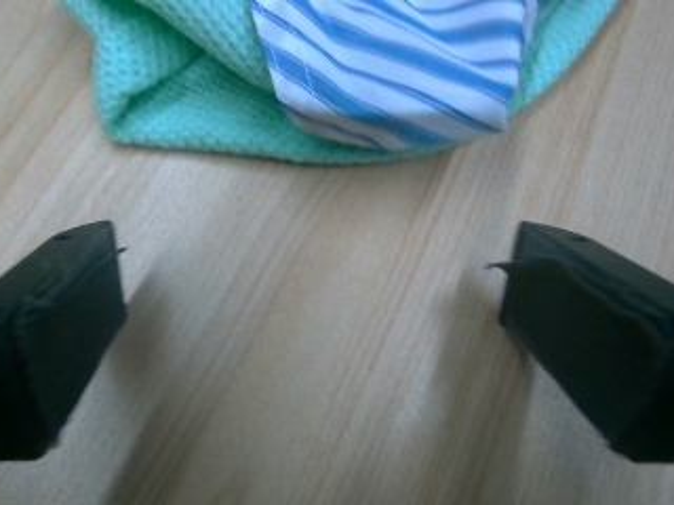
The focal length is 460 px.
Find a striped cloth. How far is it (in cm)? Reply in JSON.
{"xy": [394, 70], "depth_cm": 9.5}
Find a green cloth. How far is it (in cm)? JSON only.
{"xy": [184, 83], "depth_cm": 11.9}
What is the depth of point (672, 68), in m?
0.124
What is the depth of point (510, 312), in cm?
9.2
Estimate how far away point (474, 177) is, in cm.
11.2
